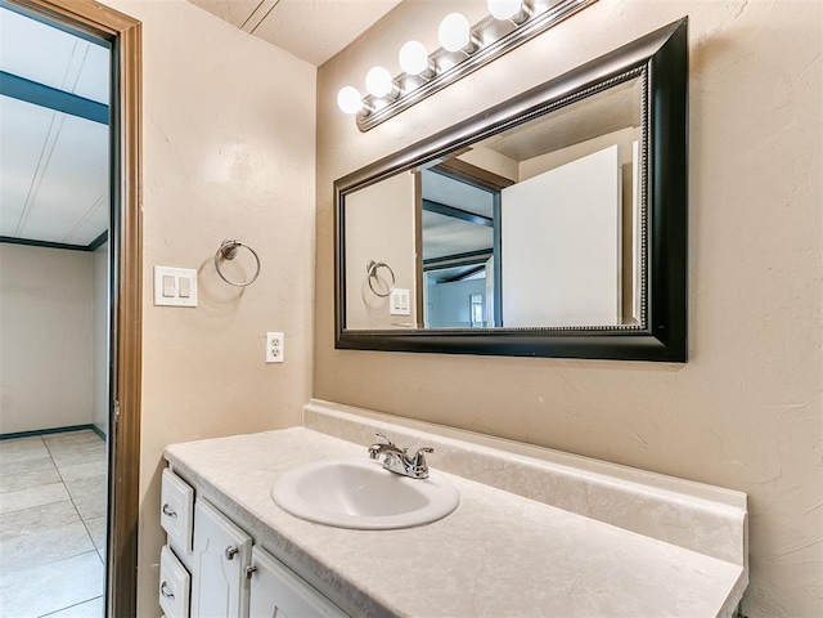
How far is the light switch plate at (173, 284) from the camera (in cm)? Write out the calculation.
Endpoints: (154, 286), (197, 286)
True size: about 13.6 cm
Size in the image = 197 - 154 = 43 px
Focal length: about 440 px
Distance from the camera = focal length * true size / size in the image = 440 * 13.6 / 43 = 139.2 cm
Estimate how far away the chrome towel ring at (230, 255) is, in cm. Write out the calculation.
Endpoints: (236, 240), (237, 287)
True size: about 16.0 cm
Size in the image = sqrt((237 - 236)^2 + (287 - 240)^2) = 47 px
Distance from the camera = focal length * true size / size in the image = 440 * 16.0 / 47 = 149.8 cm
